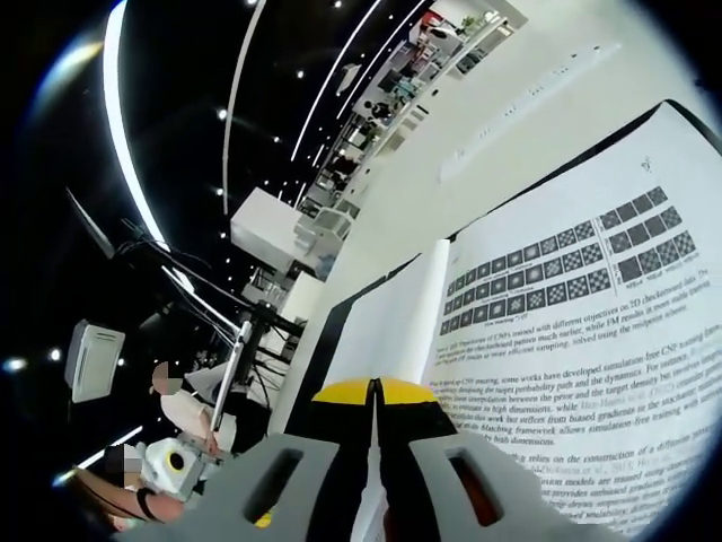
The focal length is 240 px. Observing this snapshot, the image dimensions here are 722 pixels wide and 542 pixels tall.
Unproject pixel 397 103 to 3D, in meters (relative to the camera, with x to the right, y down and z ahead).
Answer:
(0.601, -3.797, 4.215)

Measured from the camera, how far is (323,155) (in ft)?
16.51

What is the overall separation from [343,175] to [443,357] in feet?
16.99

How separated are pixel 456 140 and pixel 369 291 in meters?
0.24

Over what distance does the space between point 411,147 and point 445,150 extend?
32.0 centimetres

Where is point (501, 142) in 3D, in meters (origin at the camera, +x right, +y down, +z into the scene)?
(0.120, -0.122, 0.169)

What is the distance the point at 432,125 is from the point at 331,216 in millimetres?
2803

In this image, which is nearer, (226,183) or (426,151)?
(426,151)

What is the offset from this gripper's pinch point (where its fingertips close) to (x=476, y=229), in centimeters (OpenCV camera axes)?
(5.9, -8.9, 0.4)

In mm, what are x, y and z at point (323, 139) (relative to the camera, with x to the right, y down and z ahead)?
(-1115, -3241, 4914)

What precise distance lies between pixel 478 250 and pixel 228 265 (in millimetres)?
5562

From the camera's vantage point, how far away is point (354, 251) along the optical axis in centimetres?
49.0

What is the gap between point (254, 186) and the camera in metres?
4.32

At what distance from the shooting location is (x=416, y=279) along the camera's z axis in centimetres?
17.5

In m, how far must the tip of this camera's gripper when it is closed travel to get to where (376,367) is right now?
0.04

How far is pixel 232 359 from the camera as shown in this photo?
41.5cm

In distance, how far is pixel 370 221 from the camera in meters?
0.50

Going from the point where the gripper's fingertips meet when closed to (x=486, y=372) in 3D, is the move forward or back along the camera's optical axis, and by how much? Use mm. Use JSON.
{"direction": "back", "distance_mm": 47}

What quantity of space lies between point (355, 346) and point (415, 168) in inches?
13.15

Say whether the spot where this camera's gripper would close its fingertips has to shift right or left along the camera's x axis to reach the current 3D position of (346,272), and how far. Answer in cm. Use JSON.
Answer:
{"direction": "left", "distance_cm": 4.9}

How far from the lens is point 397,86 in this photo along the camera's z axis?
397.8cm

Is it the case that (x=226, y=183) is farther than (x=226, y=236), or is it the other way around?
(x=226, y=236)

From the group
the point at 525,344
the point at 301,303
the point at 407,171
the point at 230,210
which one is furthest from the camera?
the point at 230,210

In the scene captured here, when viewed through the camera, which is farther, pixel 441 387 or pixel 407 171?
pixel 407 171

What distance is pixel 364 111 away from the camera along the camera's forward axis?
451.4 centimetres

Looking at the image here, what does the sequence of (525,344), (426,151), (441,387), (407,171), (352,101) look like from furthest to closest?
(352,101) → (407,171) → (426,151) → (441,387) → (525,344)

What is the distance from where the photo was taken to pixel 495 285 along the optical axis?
0.10 metres
